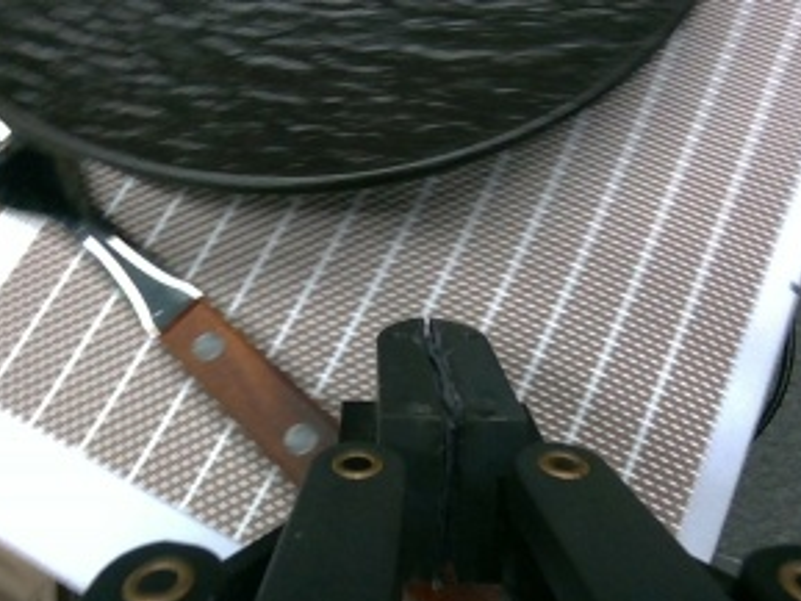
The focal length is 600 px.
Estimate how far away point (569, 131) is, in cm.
14.4
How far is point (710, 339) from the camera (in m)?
0.129
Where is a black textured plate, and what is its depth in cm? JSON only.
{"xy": [264, 92], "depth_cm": 12.9}
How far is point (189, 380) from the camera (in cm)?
12.8
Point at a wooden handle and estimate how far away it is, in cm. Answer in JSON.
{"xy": [289, 425], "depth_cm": 11.4}
